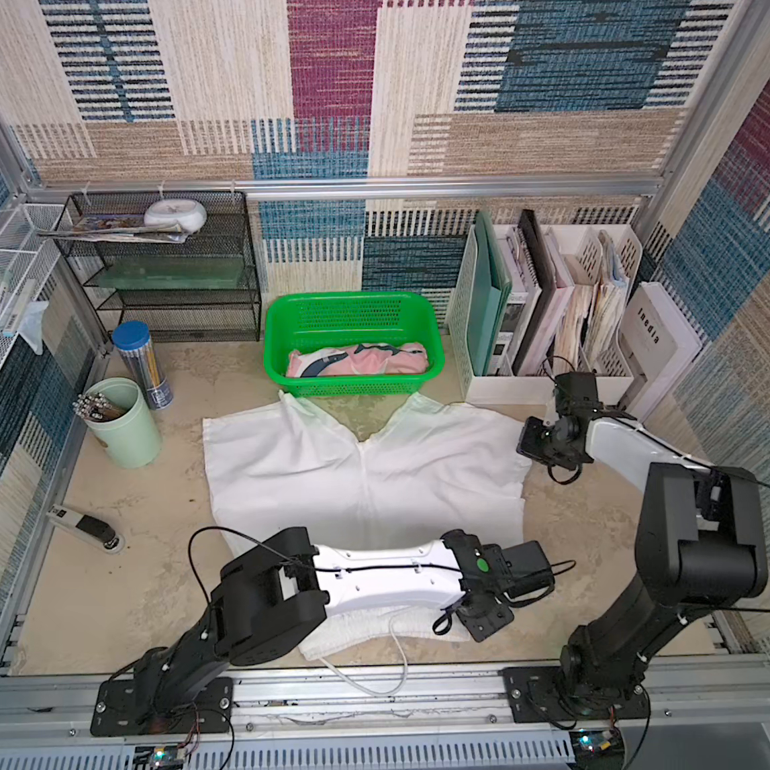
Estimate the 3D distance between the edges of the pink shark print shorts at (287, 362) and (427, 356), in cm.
29.5
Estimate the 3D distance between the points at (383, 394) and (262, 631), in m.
0.673
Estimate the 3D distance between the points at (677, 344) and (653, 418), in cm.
20.5
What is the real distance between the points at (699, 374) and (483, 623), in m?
0.601
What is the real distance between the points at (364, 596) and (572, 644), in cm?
39.3
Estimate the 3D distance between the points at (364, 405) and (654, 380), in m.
0.561
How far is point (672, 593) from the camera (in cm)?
49.5
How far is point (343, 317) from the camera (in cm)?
121.0
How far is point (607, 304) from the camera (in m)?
0.970
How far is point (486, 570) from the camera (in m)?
0.579
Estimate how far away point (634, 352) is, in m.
1.034
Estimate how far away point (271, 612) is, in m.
0.498
